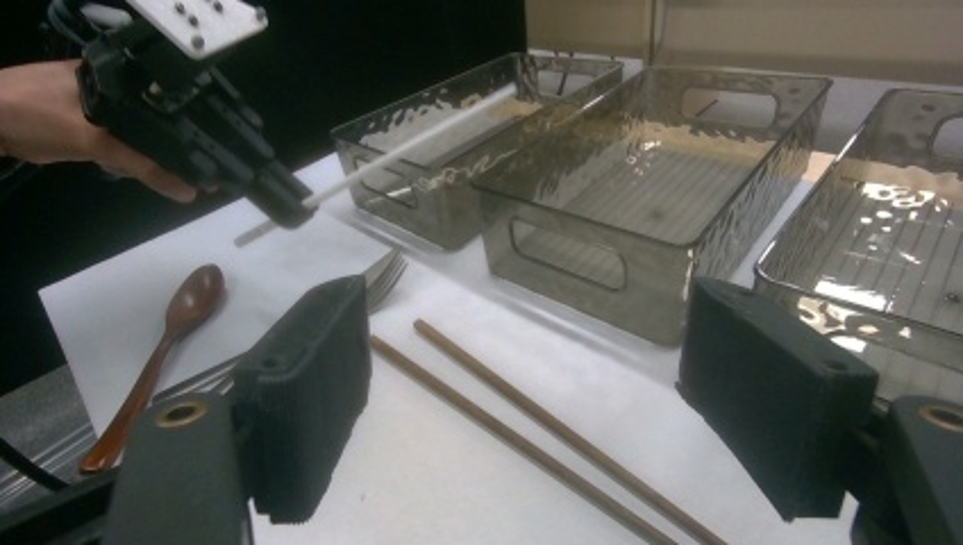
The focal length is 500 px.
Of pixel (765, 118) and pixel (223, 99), pixel (223, 99) is higher.
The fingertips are 16 cm off the work surface.
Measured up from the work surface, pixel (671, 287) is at 5 cm.
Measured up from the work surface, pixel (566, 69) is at 6 cm.
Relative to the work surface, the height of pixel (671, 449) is 0 cm.
